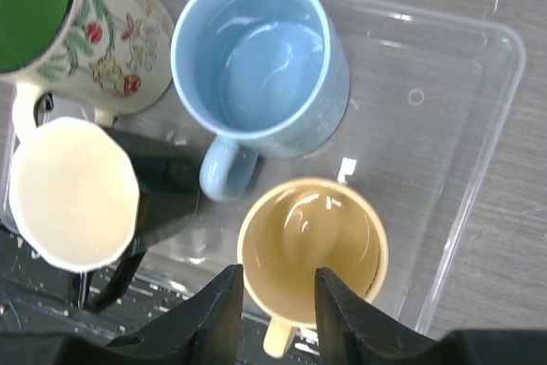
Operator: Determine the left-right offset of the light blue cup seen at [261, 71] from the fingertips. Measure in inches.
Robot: Seen from the wrist camera, the light blue cup seen at [261, 71] is offset from the fingertips by 0.6 in to the left.
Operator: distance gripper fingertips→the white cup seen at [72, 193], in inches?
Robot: From the end effector fingertips to the white cup seen at [72, 193] it is 5.9 in.
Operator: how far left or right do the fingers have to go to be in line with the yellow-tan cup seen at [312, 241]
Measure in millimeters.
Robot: Lining my fingers up with the yellow-tan cup seen at [312, 241] takes a sideways move of 24 mm to the right.
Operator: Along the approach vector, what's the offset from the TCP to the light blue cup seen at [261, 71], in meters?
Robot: Ignoring sideways offset, the light blue cup seen at [261, 71] is ahead of the fingertips along the gripper's axis by 0.187 m.
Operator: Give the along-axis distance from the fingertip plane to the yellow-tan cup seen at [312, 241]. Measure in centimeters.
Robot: The approach depth from the fingertips to the yellow-tan cup seen at [312, 241] is about 9.2 cm.
